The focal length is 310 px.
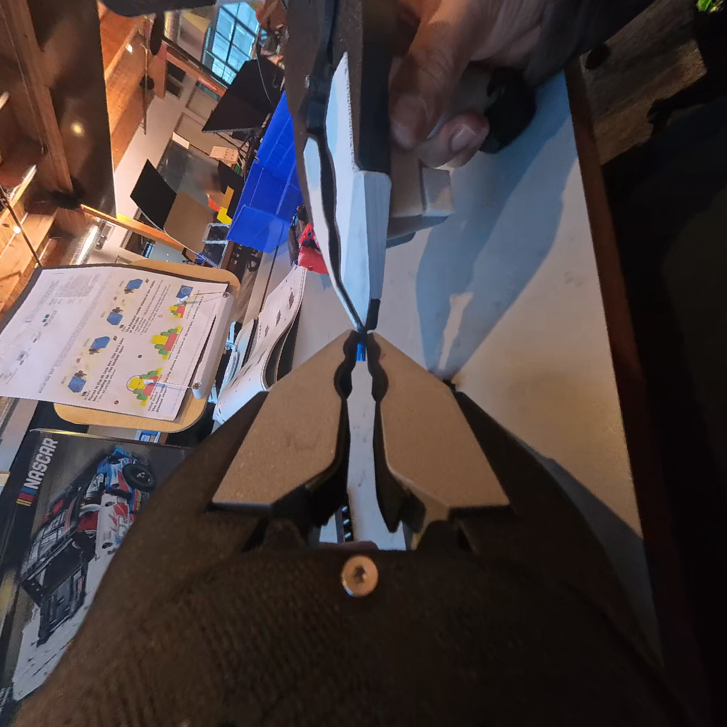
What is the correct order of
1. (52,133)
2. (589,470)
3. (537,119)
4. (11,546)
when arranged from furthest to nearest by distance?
(52,133), (11,546), (537,119), (589,470)

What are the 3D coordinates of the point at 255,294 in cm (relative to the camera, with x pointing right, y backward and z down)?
(-27.6, -77.5, -17.5)

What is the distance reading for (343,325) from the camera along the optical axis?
0.298m

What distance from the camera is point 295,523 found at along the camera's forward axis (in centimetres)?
6.8

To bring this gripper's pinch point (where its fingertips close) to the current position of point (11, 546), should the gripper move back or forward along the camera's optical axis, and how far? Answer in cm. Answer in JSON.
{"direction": "forward", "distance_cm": 27.6}

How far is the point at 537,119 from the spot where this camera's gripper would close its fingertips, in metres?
0.156

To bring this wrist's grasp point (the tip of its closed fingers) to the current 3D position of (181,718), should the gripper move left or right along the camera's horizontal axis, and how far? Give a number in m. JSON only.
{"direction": "left", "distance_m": 0.022}

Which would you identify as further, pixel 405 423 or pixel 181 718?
pixel 405 423

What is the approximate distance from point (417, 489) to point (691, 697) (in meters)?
0.088

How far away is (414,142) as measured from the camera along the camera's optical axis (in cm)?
12.7

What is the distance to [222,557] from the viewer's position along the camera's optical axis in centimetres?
5.6

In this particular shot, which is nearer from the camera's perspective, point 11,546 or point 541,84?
point 541,84

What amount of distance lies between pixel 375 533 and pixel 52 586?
582 mm

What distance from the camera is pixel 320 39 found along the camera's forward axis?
119 millimetres

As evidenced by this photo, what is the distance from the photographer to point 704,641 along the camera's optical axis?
0.080 meters

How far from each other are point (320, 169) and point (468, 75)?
9.3 centimetres

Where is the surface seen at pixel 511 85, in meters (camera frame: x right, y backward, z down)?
(0.078, -0.161, -0.146)

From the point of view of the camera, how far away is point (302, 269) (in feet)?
1.568

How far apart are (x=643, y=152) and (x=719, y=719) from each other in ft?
0.749

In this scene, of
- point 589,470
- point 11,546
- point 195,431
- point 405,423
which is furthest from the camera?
point 195,431

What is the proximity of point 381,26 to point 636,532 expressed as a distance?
0.178 m

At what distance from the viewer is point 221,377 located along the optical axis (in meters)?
0.775

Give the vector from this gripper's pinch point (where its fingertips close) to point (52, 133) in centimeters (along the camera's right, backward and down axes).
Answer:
(-449.3, -426.0, -330.7)

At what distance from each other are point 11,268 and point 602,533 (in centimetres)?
766.4

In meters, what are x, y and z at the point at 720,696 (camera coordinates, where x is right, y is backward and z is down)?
(0.087, -0.075, 0.081)

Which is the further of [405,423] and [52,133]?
[52,133]

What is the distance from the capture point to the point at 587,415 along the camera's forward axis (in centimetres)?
10.9
